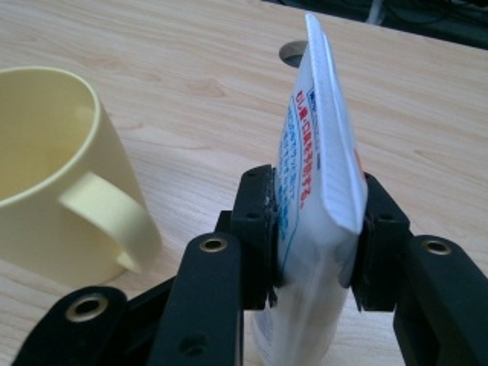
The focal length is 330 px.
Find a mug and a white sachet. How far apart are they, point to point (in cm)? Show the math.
Mug: at (51, 209), depth ≈ 13.0 cm
White sachet: at (321, 185), depth ≈ 7.1 cm
Gap across the image ≈ 9.9 cm
Depth gap = 13.0 - 7.1 = 5.9 cm
Total distance = sqrt(gap across the image^2 + depth gap^2) = sqrt(9.9^2 + 5.9^2) = 11.5 cm
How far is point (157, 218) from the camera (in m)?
0.228
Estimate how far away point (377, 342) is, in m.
0.184
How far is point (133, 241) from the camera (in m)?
0.134
